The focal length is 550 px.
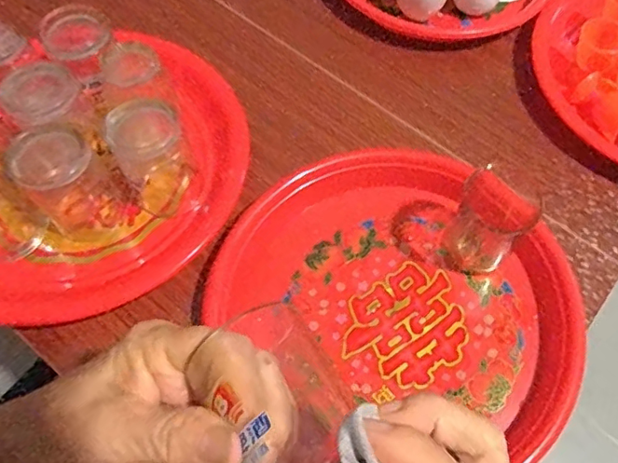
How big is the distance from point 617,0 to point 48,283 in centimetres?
53.6

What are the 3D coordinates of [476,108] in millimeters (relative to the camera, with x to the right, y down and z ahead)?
(159, -117, 504)

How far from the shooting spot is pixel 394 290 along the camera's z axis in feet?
1.35

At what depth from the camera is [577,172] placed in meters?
0.46

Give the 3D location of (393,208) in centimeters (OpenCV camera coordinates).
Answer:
(6.9, -1.9, 44.1)

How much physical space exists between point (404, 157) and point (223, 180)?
0.477 feet

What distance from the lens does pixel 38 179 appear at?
403mm

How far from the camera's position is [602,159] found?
0.46 meters

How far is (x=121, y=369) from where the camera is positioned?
238 millimetres

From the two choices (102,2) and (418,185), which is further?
(102,2)

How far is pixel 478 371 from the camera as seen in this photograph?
1.252 feet

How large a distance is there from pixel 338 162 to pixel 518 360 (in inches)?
7.88

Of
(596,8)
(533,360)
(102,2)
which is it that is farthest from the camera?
(102,2)

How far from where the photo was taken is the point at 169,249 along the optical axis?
432mm

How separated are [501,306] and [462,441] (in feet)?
0.70

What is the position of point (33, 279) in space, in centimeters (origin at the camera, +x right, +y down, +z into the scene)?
(-19.6, 3.4, 42.6)

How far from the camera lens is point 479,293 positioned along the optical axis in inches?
15.99

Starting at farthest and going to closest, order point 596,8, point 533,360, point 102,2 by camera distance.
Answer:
point 102,2 > point 596,8 > point 533,360

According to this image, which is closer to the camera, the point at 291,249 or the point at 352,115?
the point at 291,249

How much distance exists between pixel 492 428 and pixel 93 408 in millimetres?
154

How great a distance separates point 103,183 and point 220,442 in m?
0.30

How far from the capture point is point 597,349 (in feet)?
3.79

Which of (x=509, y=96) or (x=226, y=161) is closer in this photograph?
(x=226, y=161)
